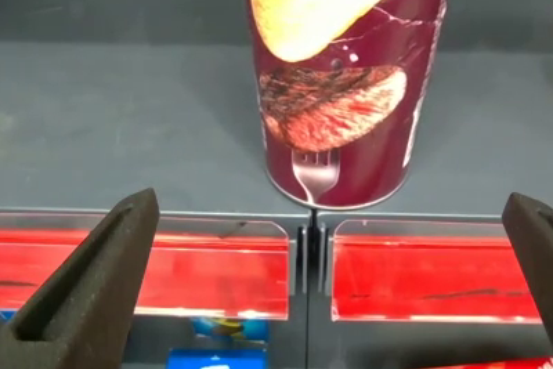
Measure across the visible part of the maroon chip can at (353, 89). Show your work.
True size ≈ 6.0 cm
Opposite edges: (259, 89), (425, 89)
Size in the image = 425 − 259 = 166 px
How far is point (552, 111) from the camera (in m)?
0.234
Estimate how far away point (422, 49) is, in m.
0.146
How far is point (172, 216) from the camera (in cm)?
19.3
